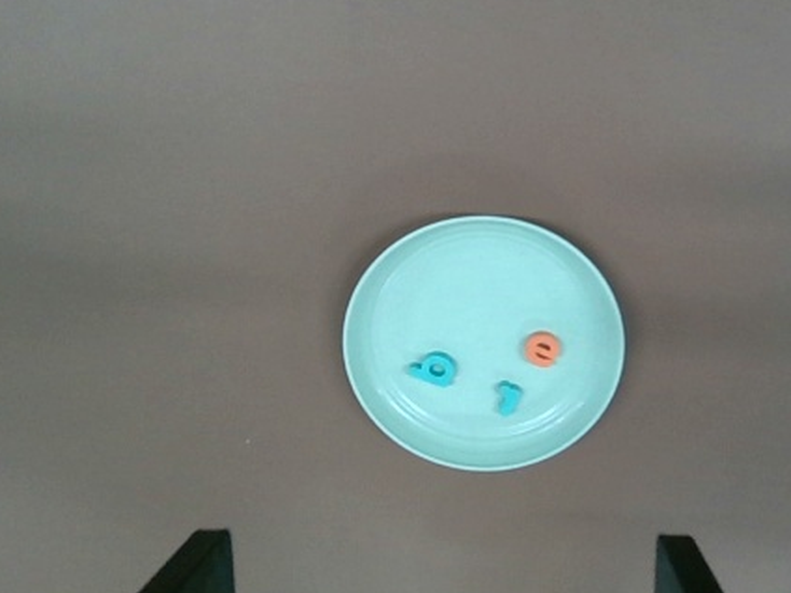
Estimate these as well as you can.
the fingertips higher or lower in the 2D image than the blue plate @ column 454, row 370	lower
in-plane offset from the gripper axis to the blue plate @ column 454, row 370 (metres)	0.019 left and 0.044 down
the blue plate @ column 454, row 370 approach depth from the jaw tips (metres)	0.368
